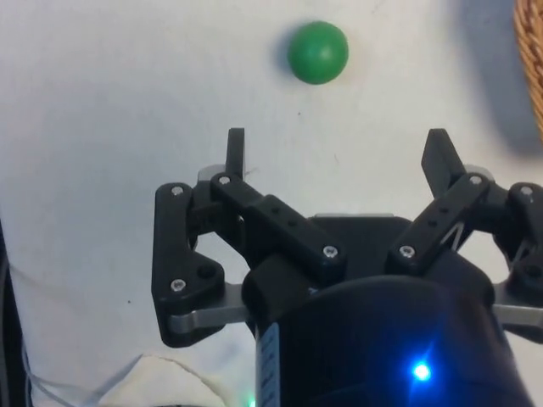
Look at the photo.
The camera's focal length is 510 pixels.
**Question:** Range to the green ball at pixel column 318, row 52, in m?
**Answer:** Roughly 0.361 m.

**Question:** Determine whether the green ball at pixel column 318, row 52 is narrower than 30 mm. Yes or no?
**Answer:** No.

